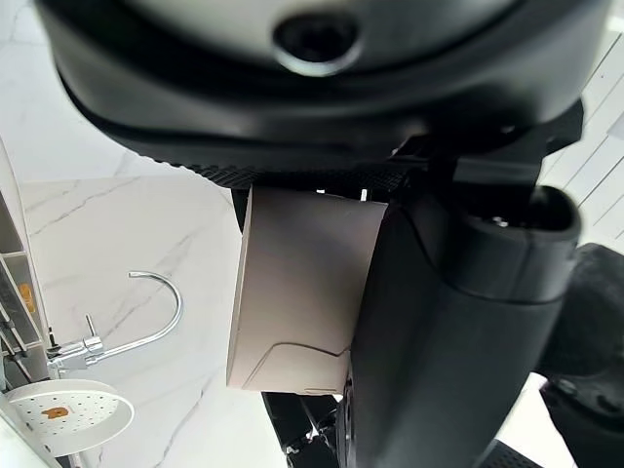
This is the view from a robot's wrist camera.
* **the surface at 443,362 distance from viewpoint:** 2.4 in
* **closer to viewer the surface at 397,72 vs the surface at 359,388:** the surface at 397,72
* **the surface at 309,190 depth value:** 3.5 in
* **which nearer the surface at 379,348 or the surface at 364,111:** the surface at 364,111
